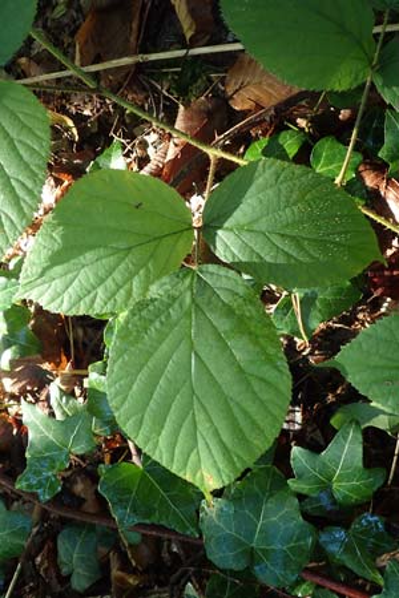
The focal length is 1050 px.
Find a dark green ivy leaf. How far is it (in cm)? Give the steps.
Location: (258, 529)
Edge pixels: (226, 493), (298, 573)
Size in pixels = sqrt((298 - 226)^2 + (573 - 493)^2) = 108 px
True size ≈ 4.2 cm
Distance = focal length * true size / size in pixels = 1050 * 4.2 / 108 = 40.8 cm
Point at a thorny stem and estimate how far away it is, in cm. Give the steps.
Location: (129, 104)
Edge pixels: (31, 35), (241, 165)
Size in pixels = sqrt((241 - 31)^2 + (165 - 35)^2) = 247 px
True size ≈ 9.5 cm
Distance = focal length * true size / size in pixels = 1050 * 9.5 / 247 = 40.4 cm
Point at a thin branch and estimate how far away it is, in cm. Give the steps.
Location: (136, 61)
Edge pixels: (16, 80), (242, 45)
Size in pixels = sqrt((242 - 16)^2 + (80 - 45)^2) = 229 px
True size ≈ 10.4 cm
Distance = focal length * true size / size in pixels = 1050 * 10.4 / 229 = 47.7 cm
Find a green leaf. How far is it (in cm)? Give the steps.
Location: (198, 375)
Edge pixels: (188, 269), (209, 489)
Size in pixels = sqrt((209 - 188)^2 + (489 - 269)^2) = 221 px
True size ≈ 7.3 cm
Distance = focal length * true size / size in pixels = 1050 * 7.3 / 221 = 34.7 cm
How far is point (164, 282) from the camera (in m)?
0.357
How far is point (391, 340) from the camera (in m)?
0.377
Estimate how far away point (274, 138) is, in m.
0.455
